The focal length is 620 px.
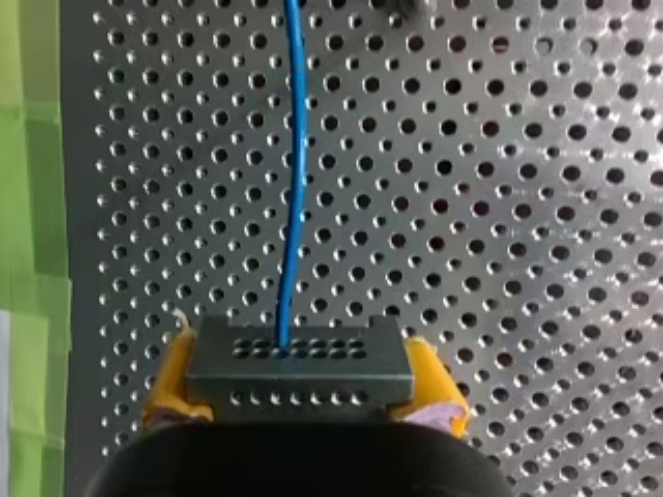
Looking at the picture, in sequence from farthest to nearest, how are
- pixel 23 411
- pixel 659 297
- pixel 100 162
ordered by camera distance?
pixel 23 411 > pixel 100 162 > pixel 659 297

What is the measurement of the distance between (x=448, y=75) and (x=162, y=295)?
0.647ft

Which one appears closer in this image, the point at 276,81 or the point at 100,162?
the point at 276,81

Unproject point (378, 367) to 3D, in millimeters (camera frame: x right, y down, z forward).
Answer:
(9, 23, 118)

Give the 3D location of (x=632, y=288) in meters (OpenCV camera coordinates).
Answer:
(0.149, 0.020, 0.322)

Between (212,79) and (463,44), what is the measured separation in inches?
5.10

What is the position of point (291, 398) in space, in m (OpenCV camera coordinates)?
(-0.008, 0.028, 0.116)

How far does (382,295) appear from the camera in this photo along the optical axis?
34.0cm

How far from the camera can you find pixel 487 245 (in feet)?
1.075

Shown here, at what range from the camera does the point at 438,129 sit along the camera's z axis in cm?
32.1

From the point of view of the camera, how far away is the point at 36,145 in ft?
1.161

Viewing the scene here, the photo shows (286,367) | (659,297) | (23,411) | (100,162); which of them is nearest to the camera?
(286,367)

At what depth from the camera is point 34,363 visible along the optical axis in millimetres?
380

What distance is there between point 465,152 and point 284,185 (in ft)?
0.312

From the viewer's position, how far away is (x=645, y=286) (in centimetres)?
32.1

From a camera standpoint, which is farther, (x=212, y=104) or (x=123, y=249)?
(x=123, y=249)

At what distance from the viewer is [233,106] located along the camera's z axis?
334 mm

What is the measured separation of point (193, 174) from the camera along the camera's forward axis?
0.344 m

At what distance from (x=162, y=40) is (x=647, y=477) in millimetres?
349

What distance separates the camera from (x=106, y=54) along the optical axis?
339mm

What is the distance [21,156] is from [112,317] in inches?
4.26

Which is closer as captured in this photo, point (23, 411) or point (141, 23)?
point (141, 23)

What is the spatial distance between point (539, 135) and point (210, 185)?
0.173 meters
